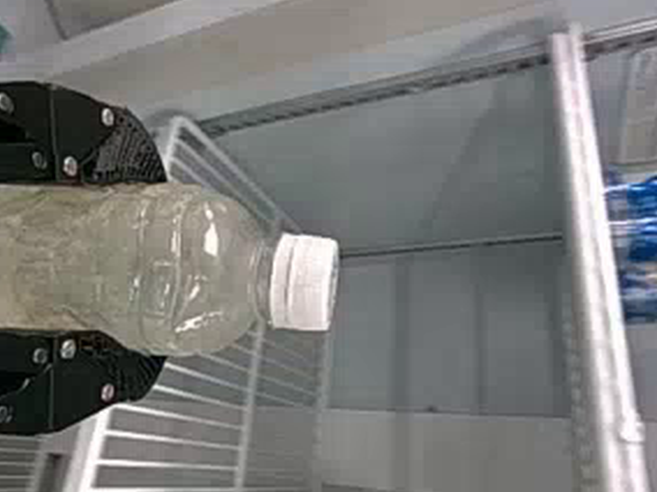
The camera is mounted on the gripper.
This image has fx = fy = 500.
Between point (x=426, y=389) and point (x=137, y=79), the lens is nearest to point (x=137, y=79).
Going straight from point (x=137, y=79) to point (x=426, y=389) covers 440 mm.
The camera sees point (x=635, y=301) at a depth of 366 mm.
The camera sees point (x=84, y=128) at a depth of 139 mm.
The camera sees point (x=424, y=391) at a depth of 581 mm.
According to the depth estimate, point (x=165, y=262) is 140 mm from the camera.
